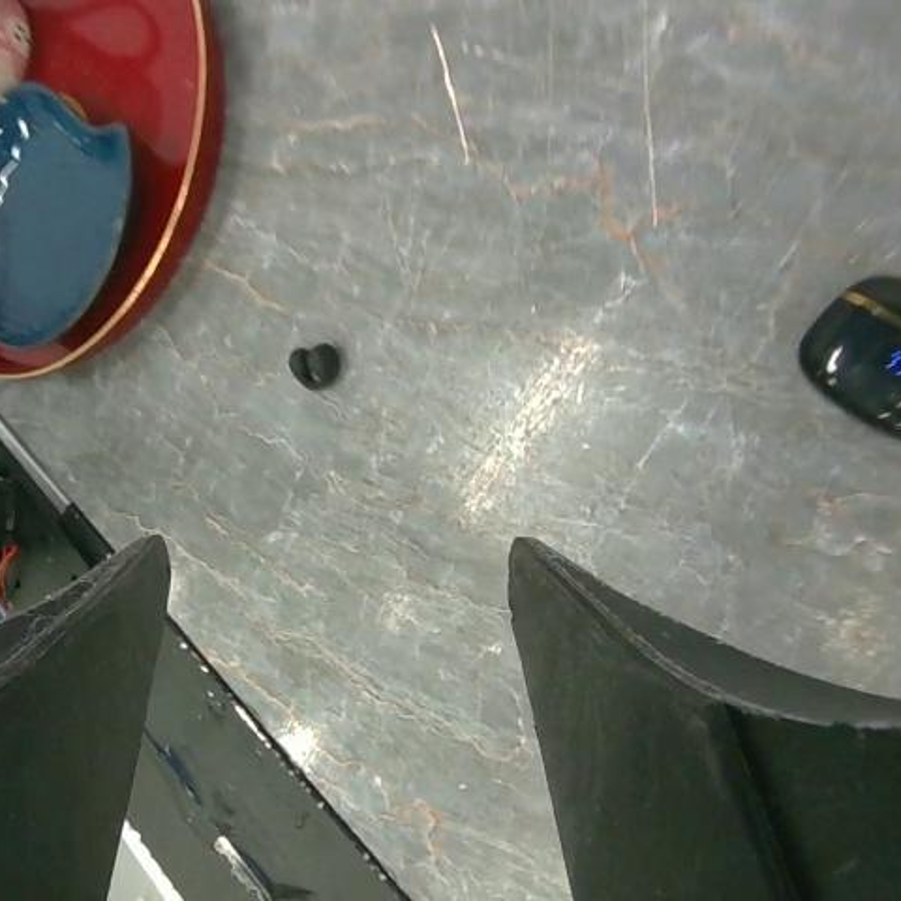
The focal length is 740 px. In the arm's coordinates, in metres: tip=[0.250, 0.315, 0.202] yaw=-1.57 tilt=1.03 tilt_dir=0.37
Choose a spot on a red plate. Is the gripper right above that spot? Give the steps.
Red plate: at (154, 207)
Where the gripper would land: (565, 523)
Gap right in the picture ≈ -0.225 m
Gap up in the picture ≈ 0.178 m
Picture right, in the arm's axes = (cos(yaw), sin(yaw)) = (cos(-1.57), sin(-1.57)) = (0.001, -1.000)
Picture up, in the arm's axes = (-sin(yaw), cos(yaw)) = (1.000, 0.001)
Move = gap right × picture right + gap up × picture up = -0.225 × (0.001, -1.000) + 0.178 × (1.000, 0.001) = (0.178, 0.225) m
Target = tip + move = (0.250, 0.315) + (0.178, 0.225) = (0.428, 0.540) m
Distance to move = √(0.178² + 0.225²) = 0.287 m
Lined up (within 0.02 m)? 0.287 ≥ 0.02, so no
